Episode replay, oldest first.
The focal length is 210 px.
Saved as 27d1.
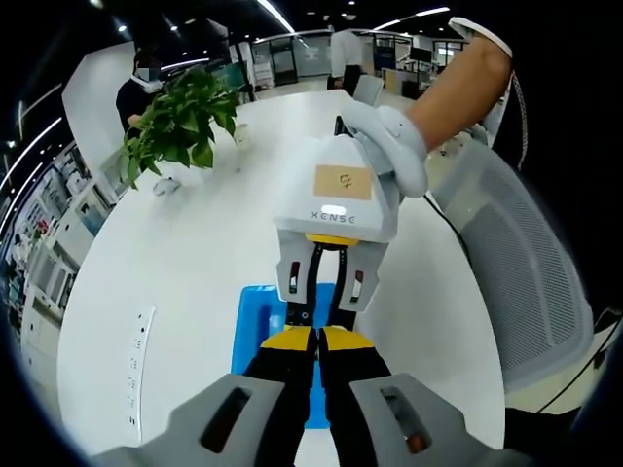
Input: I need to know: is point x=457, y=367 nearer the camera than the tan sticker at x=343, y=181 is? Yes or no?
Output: no
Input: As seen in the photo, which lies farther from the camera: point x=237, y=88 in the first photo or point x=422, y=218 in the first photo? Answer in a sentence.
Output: Of point x=237, y=88 in the first photo and point x=422, y=218 in the first photo, the more remote from the camera is point x=237, y=88 in the first photo.
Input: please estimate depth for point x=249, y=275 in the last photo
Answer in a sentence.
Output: The depth of point x=249, y=275 in the last photo is 31.8 centimeters.
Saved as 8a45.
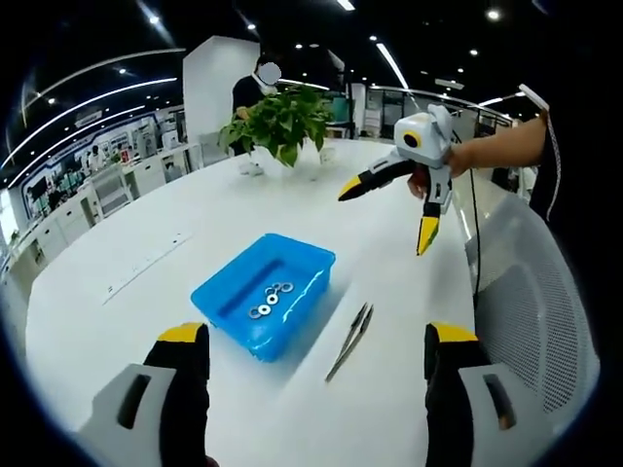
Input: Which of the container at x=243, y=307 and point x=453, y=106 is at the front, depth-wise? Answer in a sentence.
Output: In the depth comparison of the container at x=243, y=307 and point x=453, y=106, the closer one is the container at x=243, y=307.
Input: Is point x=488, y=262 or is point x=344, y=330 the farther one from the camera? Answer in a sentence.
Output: Seen from the camera, of point x=488, y=262 and point x=344, y=330 the further one is point x=488, y=262.
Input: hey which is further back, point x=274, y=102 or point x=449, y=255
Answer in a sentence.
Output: Depth comparison of point x=274, y=102 and point x=449, y=255: the farther is point x=274, y=102.
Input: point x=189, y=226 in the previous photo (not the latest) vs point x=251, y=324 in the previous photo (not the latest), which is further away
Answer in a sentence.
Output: Between point x=189, y=226 in the previous photo (not the latest) and point x=251, y=324 in the previous photo (not the latest), the greater distance from the camera belongs to point x=189, y=226 in the previous photo (not the latest).
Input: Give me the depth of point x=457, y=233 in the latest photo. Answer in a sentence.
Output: The distance from the camera to point x=457, y=233 in the latest photo is 41.3 centimeters.
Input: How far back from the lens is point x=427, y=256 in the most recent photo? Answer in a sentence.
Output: The camera is separated from point x=427, y=256 in the most recent photo by 35.2 centimeters.
